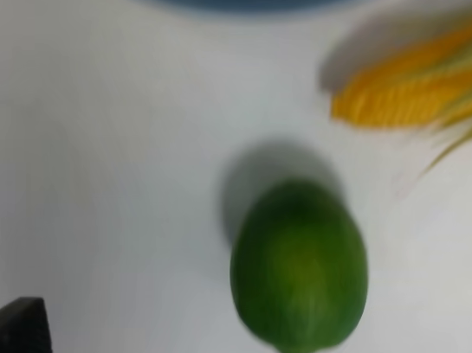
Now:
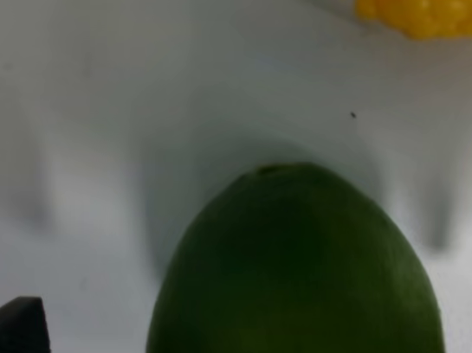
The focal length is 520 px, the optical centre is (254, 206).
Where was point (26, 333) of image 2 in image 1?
on the gripper
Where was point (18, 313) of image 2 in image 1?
on the gripper
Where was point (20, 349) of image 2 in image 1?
on the gripper
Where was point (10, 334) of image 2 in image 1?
on the gripper
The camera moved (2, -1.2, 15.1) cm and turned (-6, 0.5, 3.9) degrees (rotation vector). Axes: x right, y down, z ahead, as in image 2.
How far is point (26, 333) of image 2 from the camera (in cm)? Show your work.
Same point in image 1: it moves with the camera, so can't triangulate
Depth by eye ≈ 10.8 cm
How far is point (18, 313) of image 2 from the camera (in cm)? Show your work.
Same point in image 1: it moves with the camera, so can't triangulate
Depth by eye ≈ 10.6 cm
